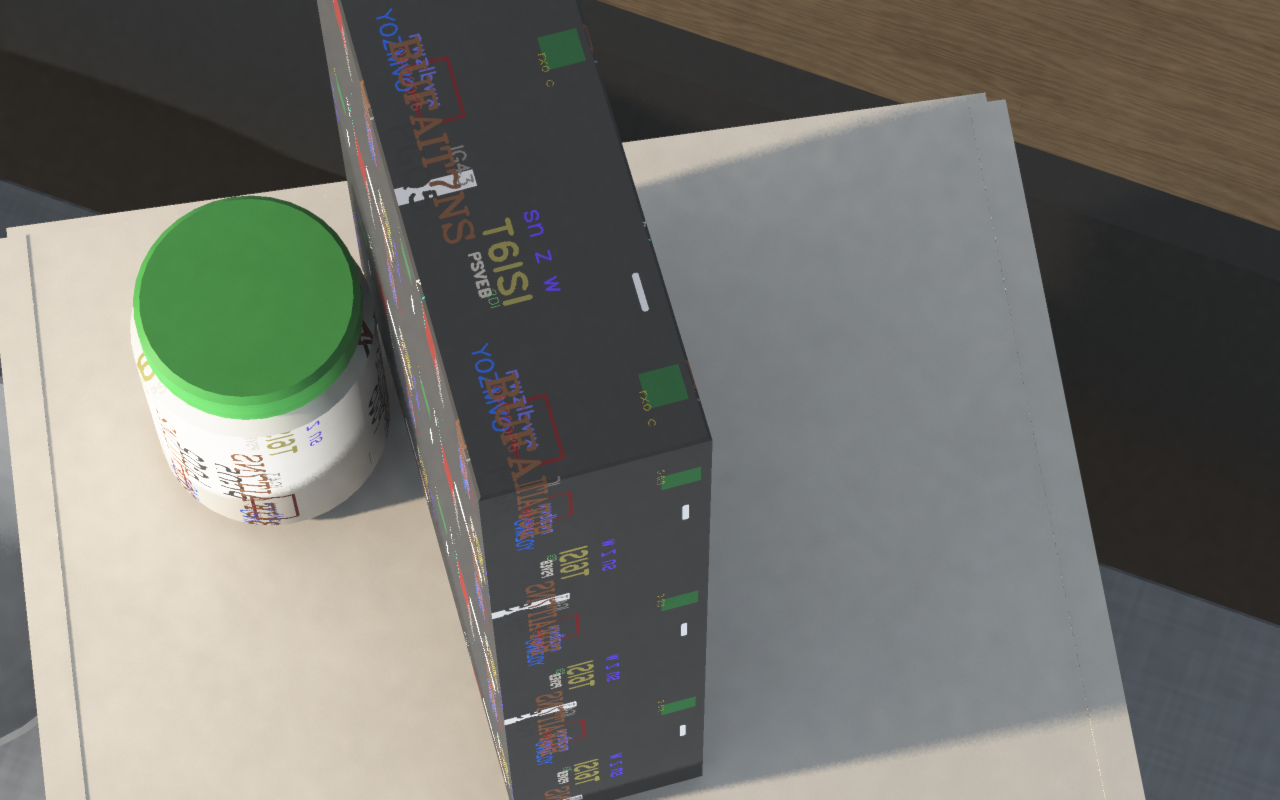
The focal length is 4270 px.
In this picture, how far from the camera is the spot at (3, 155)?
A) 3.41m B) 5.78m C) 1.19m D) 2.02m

D)

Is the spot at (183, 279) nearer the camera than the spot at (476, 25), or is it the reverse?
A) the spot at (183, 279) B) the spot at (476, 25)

B)

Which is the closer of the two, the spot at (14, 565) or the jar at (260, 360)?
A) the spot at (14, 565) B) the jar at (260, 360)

B)

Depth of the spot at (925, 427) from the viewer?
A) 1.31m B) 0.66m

A)

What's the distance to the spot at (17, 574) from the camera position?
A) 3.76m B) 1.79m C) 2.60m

B)

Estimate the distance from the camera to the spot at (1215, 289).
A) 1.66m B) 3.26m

A)

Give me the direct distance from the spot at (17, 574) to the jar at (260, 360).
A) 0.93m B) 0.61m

B)

